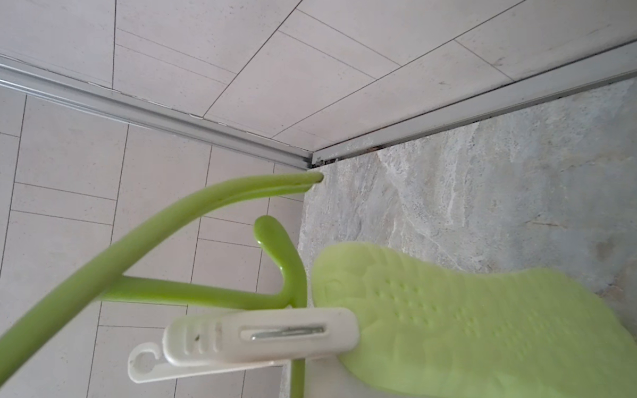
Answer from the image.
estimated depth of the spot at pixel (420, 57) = 35.0 cm
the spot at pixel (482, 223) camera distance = 34.4 cm
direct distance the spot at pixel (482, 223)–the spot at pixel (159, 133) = 50.5 cm
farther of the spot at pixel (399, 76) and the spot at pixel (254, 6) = the spot at pixel (399, 76)
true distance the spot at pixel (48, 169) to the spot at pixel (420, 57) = 53.0 cm
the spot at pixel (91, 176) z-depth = 54.6 cm
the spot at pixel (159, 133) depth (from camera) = 59.5 cm
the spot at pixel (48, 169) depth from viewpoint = 52.0 cm
